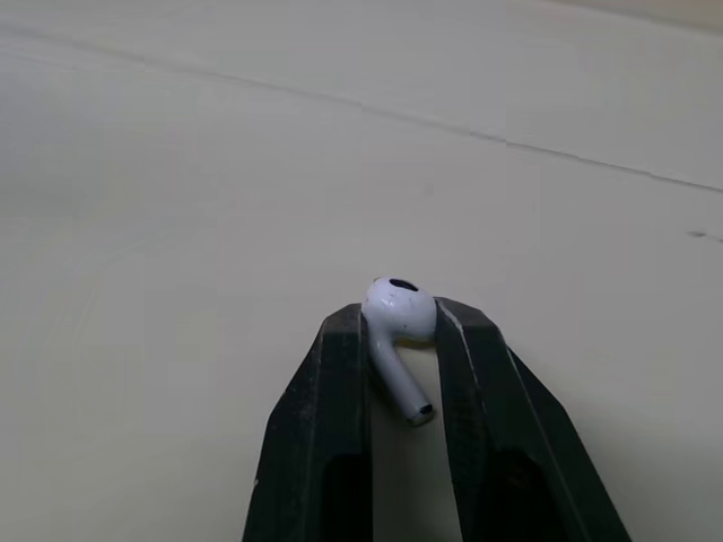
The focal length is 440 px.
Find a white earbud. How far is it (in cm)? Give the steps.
Location: (398, 315)
Opposite edges: (395, 405), (400, 278)
Span in the image = sqrt((400 - 395)^2 + (405 - 278)^2) = 127 px
Real span ≈ 2.7 cm
Depth = focal length * real span / span in the image = 440 * 2.7 / 127 = 9.4 cm
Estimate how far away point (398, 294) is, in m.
0.095
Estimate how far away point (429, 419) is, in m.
0.089
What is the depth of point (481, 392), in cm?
6.6
